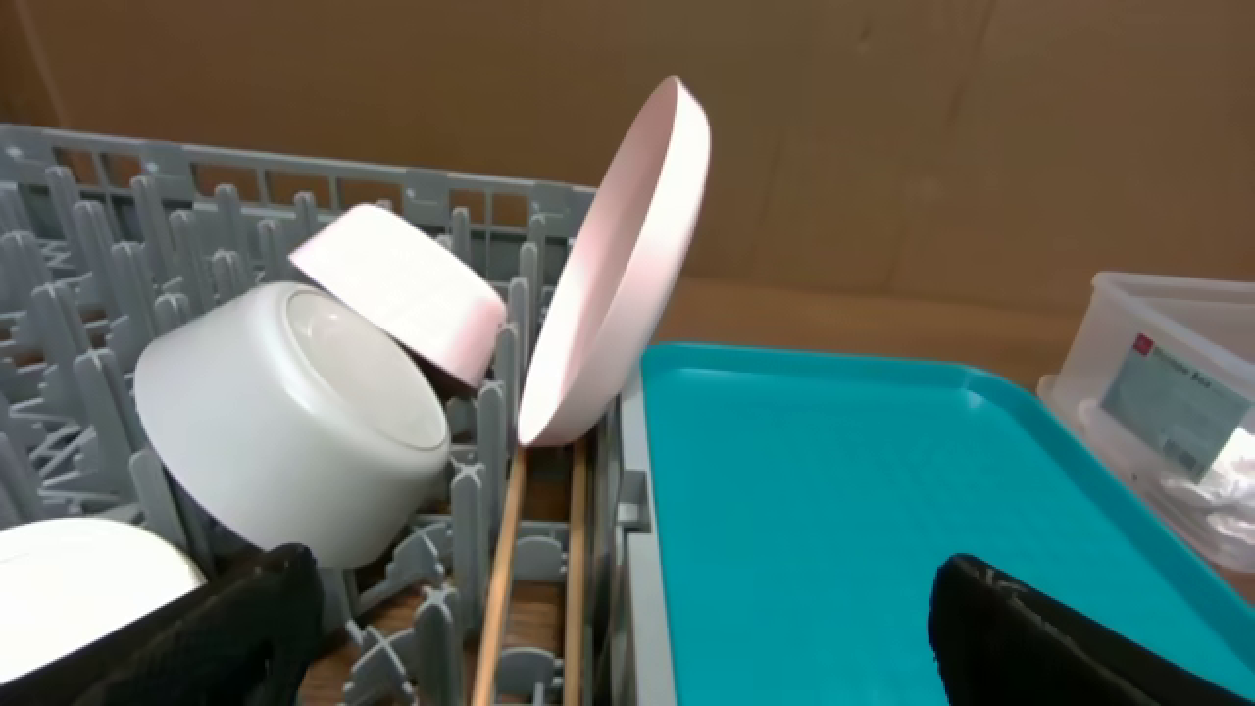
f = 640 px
The direction the white cup at (x=295, y=412) must move sideways to be horizontally centred in the image is right.
The horizontal direction the pink dish at (x=573, y=395) must move in the image to reach the white cup at (x=295, y=412) is left.
